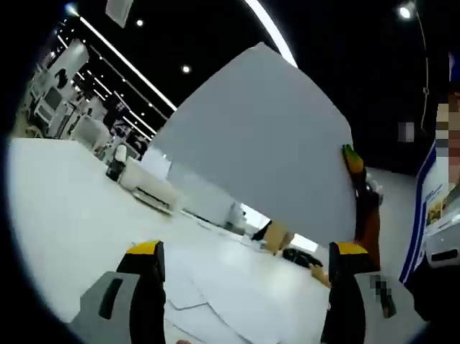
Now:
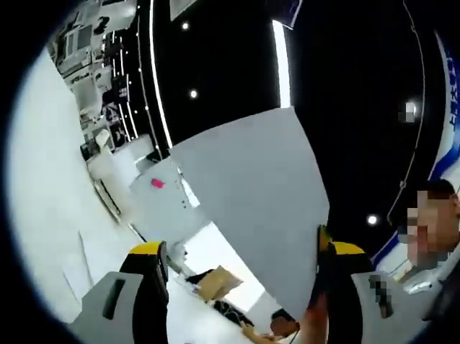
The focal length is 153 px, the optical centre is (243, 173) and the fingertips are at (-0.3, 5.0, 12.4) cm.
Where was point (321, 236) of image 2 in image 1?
[348, 157]
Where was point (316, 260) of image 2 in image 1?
[351, 181]
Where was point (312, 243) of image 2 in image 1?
[339, 167]
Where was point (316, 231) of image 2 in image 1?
[341, 153]
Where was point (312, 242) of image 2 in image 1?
[339, 166]
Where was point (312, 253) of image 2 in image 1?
[342, 177]
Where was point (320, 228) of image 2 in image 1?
[344, 149]
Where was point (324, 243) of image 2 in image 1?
[353, 164]
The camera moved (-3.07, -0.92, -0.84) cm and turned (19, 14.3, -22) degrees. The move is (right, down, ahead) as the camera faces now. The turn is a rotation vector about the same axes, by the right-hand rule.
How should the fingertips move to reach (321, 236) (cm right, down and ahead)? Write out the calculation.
In image 1: (348, 157)
Lens distortion: too large to triangulate
Estimated depth ~ 20.9 cm
Right of the camera ~ 12.7 cm
Down from the camera ~ 10.2 cm
From the fingertips = (right, down, depth) - fingertips = (12.7, 10.2, 20.9) - (-0.3, 5.0, 12.4) = (13.0, 5.2, 8.5) cm
Between the fingers? no
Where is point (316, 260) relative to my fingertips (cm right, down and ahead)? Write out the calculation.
In image 1: (351, 181)
Lens distortion: too large to triangulate
Estimated depth ~ 20.3 cm
Right of the camera ~ 12.3 cm
Down from the camera ~ 14.5 cm
From the fingertips = (right, down, depth) - fingertips = (12.3, 14.5, 20.3) - (-0.3, 5.0, 12.4) = (12.6, 9.5, 7.9) cm
Between the fingers? no
